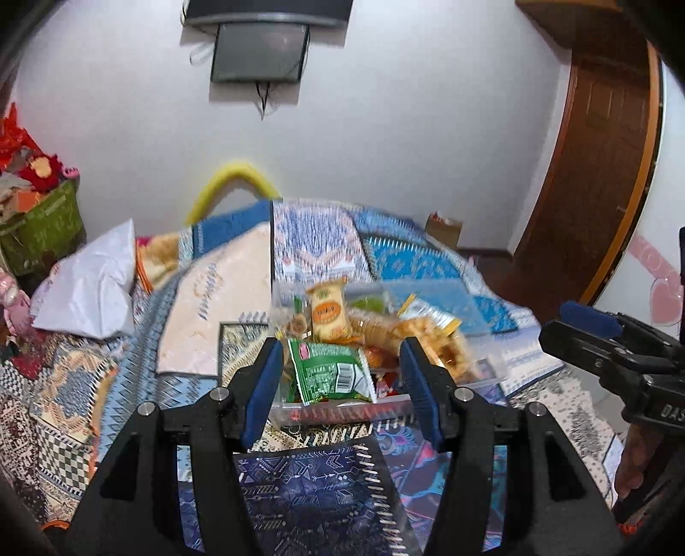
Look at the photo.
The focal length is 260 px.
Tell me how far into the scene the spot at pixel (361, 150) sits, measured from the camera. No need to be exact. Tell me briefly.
The camera is 122 centimeters from the spot at pixel (361, 150).
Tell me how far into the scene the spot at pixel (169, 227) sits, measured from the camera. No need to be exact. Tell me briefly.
The camera is 117 centimeters from the spot at pixel (169, 227).
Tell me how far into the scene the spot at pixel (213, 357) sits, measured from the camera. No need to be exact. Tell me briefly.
The camera is 29 centimeters from the spot at pixel (213, 357).
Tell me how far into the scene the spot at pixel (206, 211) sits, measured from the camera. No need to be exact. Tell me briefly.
The camera is 117 centimeters from the spot at pixel (206, 211).
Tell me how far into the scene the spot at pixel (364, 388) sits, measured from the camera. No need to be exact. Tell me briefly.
The camera is 21 centimeters from the spot at pixel (364, 388).
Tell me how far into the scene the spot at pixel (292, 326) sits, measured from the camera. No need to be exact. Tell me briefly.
The camera is 27 centimeters from the spot at pixel (292, 326).
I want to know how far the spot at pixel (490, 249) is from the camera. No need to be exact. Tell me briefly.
195 centimeters, roughly.
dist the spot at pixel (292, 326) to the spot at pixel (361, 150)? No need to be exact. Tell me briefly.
119 centimeters
